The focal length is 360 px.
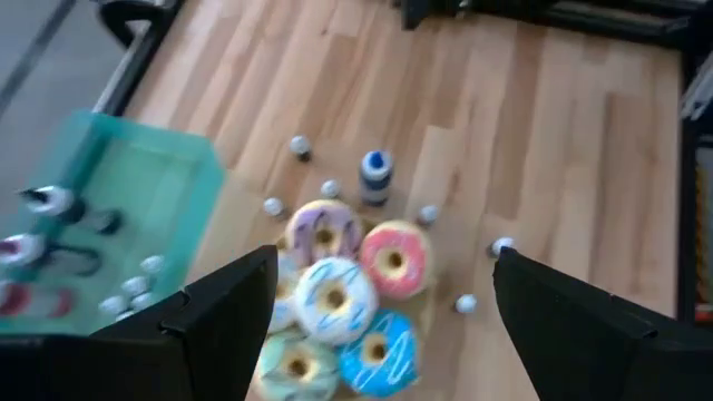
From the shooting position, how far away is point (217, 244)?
0.431 meters

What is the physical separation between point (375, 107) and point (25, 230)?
0.441m

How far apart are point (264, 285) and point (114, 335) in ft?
0.128

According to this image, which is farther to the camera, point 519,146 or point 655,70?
point 655,70

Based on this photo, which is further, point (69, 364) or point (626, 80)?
point (626, 80)

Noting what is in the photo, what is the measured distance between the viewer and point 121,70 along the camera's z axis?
499mm

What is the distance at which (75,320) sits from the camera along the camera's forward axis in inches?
15.98

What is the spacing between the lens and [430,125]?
475 millimetres

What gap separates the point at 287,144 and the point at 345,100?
9.9 centimetres

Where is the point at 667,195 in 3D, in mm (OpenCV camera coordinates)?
(380, -10, 439)

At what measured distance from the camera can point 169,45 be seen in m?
0.522

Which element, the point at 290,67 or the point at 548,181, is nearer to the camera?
the point at 548,181

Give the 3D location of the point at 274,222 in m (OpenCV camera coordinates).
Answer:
(-0.103, 0.023, 0.439)

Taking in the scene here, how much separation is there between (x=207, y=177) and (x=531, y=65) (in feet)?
1.525

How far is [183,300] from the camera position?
0.069 meters

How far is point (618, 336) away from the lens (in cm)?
6.3

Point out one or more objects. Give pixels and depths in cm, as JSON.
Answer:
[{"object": "teal tray", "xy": [146, 206], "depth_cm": 44.7}]

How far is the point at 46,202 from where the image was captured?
352 mm
